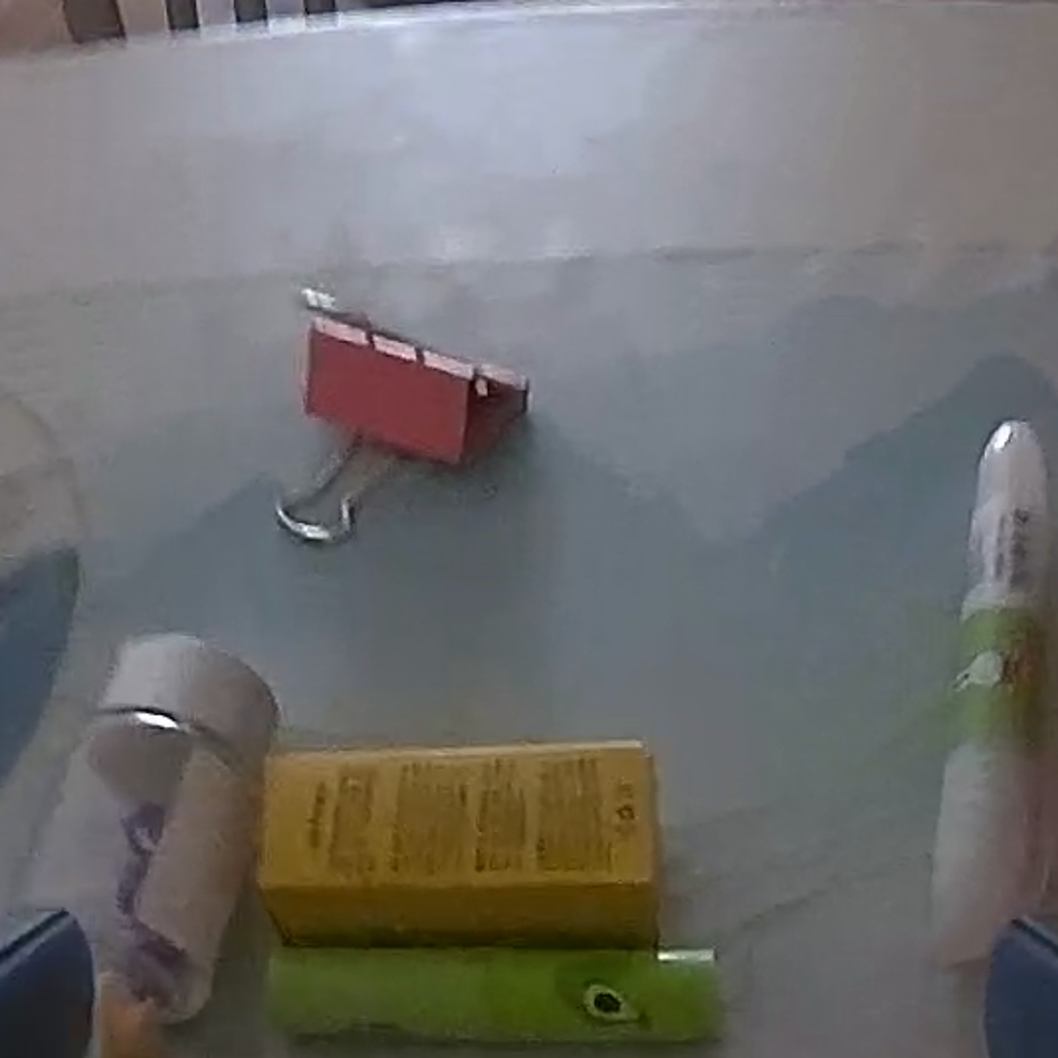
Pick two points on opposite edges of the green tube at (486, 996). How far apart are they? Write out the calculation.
True size ≈ 7.8 cm
Endpoints: (268, 995), (720, 998)
Size in the image = √((720 − 268)² + (998 − 995)²) = 452 px
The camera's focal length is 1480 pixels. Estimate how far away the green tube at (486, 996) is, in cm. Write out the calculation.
Depth = focal length × true size ÷ size in the image = 1480 × 7.8 ÷ 452 = 25.5 cm
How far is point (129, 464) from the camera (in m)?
0.37
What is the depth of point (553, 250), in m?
0.42
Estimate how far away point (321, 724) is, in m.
0.31
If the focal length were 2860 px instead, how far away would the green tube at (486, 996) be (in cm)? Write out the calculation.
Depth = focal length × true size ÷ size in the image = 2860 × 7.8 ÷ 452 = 49.4 cm
